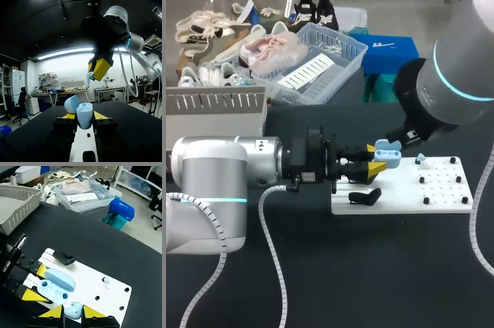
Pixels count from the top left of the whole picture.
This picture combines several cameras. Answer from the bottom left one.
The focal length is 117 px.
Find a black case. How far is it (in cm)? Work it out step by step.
Location: (64, 258)
Edge pixels: (52, 254), (73, 262)
Apparent size = sqrt((73 - 52)^2 + (262 - 254)^2) = 22 px
Actual size ≈ 6.3 cm
Distance from the camera = focal length * actual size / apparent size = 117 * 6.3 / 22 = 33.5 cm
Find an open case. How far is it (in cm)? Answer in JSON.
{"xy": [59, 280], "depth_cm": 15.3}
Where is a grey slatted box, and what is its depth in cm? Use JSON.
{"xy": [3, 206], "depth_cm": 46.9}
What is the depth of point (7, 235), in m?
0.382
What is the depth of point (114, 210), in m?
1.196
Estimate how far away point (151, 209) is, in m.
2.155
